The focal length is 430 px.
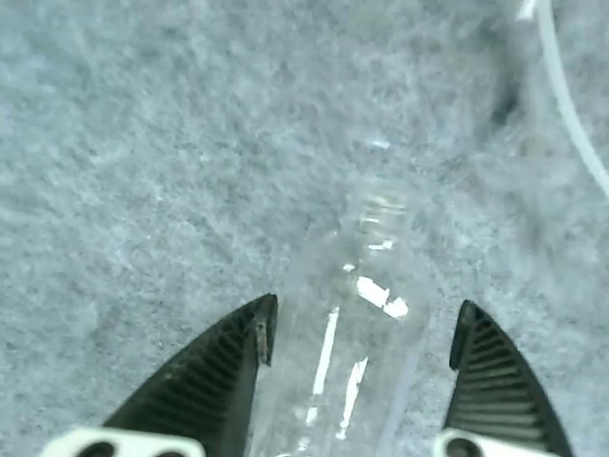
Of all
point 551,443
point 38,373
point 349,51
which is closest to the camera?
point 551,443

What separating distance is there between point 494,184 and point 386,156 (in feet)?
0.112

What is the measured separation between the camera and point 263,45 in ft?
0.388

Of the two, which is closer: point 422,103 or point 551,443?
point 551,443

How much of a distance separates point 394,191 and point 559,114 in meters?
0.052

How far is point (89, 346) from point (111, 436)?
0.279 feet

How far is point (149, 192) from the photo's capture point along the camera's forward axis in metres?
0.130

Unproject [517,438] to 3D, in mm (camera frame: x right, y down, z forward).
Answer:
(36, 37, 77)

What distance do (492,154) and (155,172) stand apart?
100mm

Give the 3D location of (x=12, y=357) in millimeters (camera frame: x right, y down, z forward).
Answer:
(-103, 44, 146)

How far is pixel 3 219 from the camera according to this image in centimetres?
13.1

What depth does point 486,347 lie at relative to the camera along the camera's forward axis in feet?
0.335

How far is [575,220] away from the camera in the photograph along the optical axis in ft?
0.441

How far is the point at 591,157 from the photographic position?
5.05 inches

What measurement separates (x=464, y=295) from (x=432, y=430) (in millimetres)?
55

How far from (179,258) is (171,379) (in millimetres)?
54

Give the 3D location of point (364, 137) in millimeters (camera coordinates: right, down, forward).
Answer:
(15, -27, 126)

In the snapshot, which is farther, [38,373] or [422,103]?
[38,373]

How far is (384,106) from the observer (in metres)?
0.124

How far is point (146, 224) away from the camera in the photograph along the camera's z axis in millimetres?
133

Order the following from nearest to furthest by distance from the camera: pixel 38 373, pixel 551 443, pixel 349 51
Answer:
pixel 551 443
pixel 349 51
pixel 38 373

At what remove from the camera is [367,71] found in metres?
0.121

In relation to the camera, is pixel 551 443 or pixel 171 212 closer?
pixel 551 443
